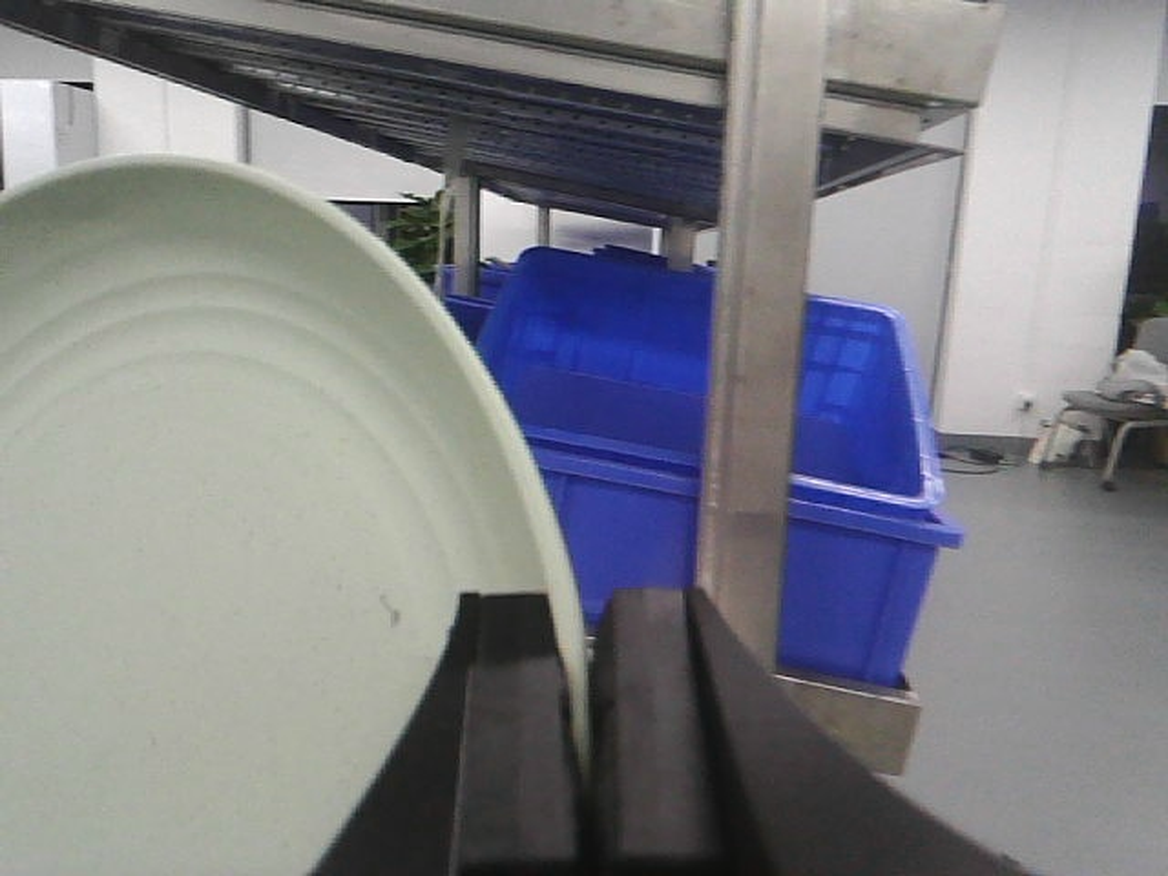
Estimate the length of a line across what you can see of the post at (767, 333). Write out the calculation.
Actual size: about 6.3 cm
Opposite edges: (712, 330), (799, 335)
Apparent size = sqrt((799 - 712)^2 + (335 - 330)^2) = 87 px
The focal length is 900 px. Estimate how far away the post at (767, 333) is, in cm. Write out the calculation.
Depth = focal length * actual size / apparent size = 900 * 6.3 / 87 = 65.2 cm
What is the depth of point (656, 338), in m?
1.04
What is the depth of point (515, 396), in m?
0.97
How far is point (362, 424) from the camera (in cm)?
15.8
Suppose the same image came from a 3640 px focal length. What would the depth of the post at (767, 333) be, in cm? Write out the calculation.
Depth = focal length * actual size / apparent size = 3640 * 6.3 / 87 = 263.6 cm
